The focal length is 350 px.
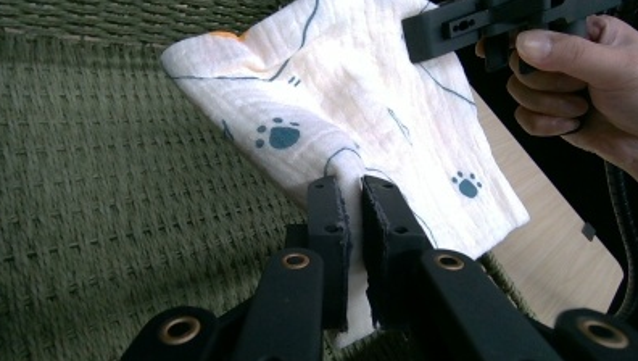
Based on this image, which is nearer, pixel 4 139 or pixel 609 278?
pixel 4 139

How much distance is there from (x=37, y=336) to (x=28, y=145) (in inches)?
5.11

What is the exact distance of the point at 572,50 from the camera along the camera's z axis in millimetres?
190

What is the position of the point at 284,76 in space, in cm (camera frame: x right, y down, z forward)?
(-1.5, -4.5, 15.3)

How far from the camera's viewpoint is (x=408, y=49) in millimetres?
193

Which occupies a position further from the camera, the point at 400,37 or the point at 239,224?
the point at 239,224

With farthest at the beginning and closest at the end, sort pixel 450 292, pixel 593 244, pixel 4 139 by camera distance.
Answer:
pixel 593 244
pixel 4 139
pixel 450 292

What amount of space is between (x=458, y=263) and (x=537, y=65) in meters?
0.18

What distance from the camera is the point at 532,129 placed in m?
0.24

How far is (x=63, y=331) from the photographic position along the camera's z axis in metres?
0.20

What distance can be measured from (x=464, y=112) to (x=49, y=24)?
0.33 meters

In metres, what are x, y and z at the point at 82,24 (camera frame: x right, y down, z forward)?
(-0.201, -0.132, 0.297)

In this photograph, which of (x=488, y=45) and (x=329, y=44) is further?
(x=488, y=45)

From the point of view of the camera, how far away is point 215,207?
0.28 meters

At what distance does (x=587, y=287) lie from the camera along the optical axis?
19.73 inches

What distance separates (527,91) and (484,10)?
0.08 metres

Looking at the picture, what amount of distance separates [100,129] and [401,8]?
0.24 meters

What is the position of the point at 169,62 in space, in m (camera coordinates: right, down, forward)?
(-0.058, -0.046, 0.136)

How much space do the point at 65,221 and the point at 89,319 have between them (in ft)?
0.22

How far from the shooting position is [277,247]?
291 millimetres

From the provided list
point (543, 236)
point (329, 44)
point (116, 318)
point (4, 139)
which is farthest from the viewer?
point (543, 236)

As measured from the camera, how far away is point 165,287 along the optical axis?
0.23 meters

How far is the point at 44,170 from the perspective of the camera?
0.778 feet
